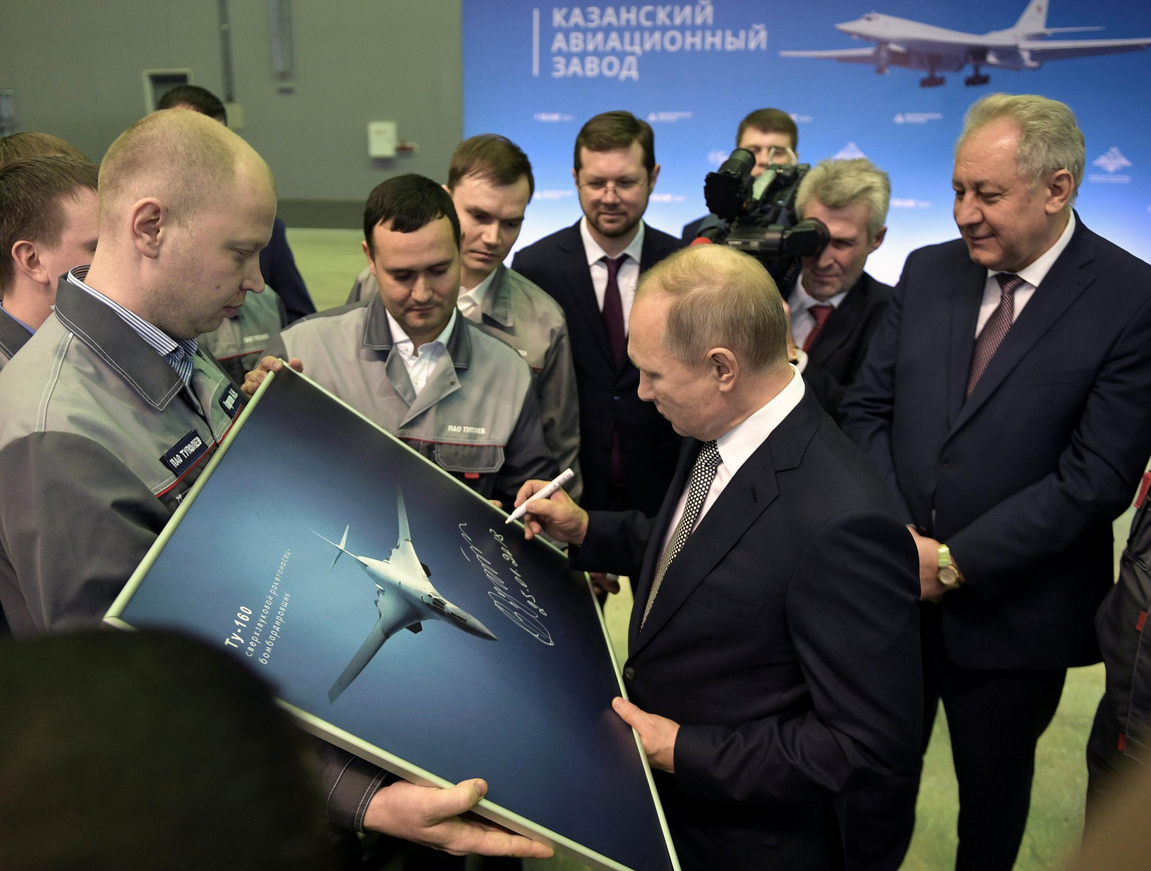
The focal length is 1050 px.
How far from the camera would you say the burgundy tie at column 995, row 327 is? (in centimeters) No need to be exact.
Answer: About 161 centimeters.
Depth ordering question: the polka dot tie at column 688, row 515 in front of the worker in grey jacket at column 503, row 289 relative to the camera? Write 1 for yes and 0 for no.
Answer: 1
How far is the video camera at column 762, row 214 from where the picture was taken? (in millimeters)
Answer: About 1867 millimeters.
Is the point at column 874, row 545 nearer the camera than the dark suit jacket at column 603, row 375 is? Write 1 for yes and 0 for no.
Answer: 1
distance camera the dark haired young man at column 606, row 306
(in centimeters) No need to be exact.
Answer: About 208 centimeters.
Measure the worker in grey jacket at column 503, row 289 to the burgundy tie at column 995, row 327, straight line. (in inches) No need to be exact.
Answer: About 33 inches.
